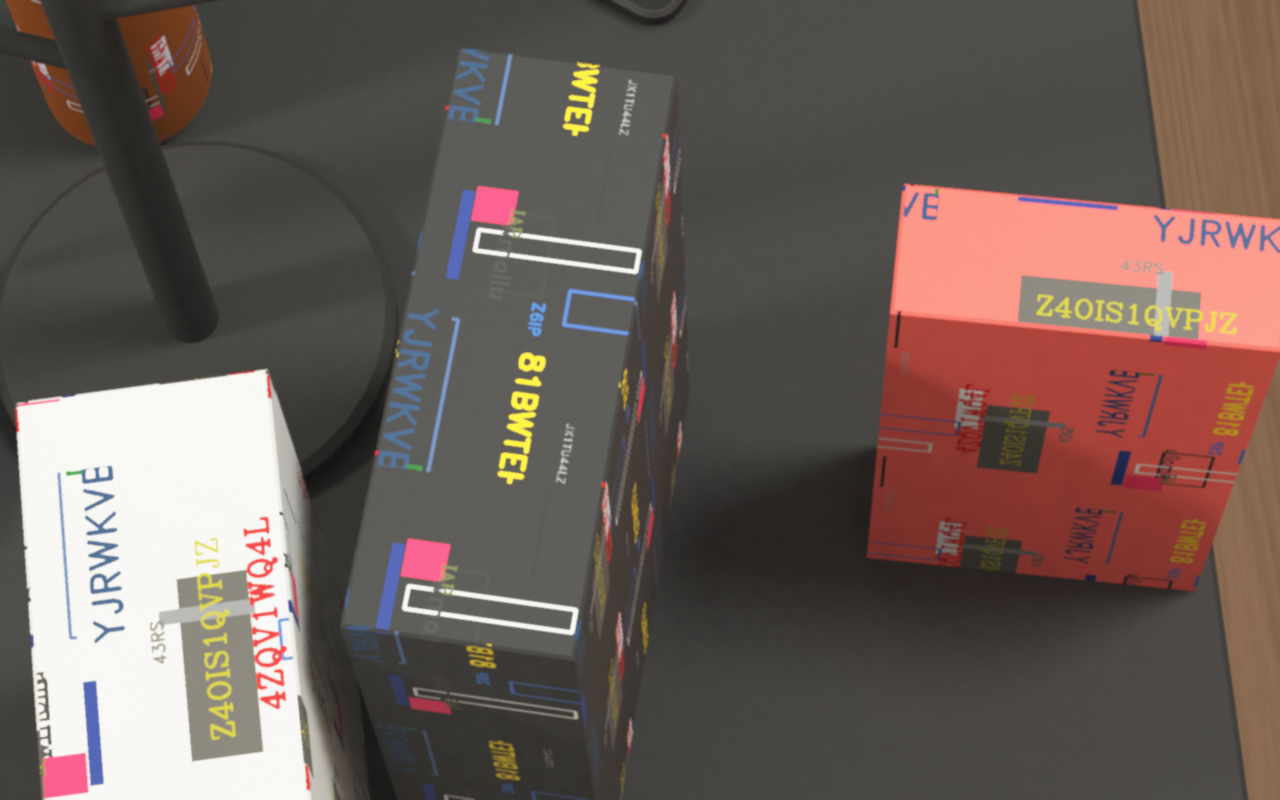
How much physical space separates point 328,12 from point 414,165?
0.062 m

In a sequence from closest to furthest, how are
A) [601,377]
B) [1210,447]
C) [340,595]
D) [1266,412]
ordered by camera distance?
[601,377] < [1210,447] < [340,595] < [1266,412]

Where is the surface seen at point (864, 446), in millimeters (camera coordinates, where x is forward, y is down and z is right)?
(1028, 14, 67)

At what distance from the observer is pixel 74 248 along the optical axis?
1.046m

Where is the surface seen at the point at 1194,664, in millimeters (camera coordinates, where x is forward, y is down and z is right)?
(999, 77, 162)

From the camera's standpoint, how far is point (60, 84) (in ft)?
3.398

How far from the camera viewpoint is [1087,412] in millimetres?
894

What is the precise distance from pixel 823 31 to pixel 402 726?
32.0 cm

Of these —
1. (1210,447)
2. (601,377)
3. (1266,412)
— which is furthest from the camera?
(1266,412)

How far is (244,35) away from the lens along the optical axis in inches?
42.86

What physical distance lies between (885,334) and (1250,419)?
0.180 m

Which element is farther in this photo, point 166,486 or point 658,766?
point 658,766

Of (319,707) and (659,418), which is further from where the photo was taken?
(659,418)

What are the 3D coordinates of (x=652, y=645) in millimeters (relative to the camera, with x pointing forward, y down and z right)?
(1006, 72, 4)

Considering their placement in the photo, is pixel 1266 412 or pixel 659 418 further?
pixel 1266 412

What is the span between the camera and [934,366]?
2.880 feet

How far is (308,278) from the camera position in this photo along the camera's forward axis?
1040mm

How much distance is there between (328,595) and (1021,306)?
0.211 m

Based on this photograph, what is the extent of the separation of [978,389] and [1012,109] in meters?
0.205

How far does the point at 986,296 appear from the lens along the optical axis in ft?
2.793

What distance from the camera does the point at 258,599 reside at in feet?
2.651

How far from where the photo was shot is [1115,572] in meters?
1.000

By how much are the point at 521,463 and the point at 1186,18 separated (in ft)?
4.142
